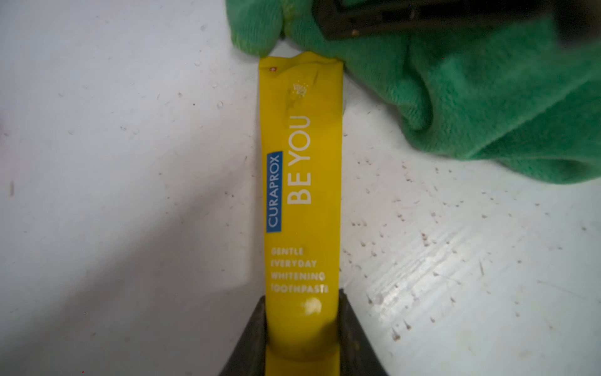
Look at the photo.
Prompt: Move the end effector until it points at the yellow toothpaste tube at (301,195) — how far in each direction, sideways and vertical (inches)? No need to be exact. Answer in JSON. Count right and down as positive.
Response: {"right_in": 0, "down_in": -2}

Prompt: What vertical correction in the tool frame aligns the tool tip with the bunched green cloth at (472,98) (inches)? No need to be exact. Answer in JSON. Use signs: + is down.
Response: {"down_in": -3}

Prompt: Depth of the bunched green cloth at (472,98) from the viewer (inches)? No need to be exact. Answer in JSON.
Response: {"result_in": 3}

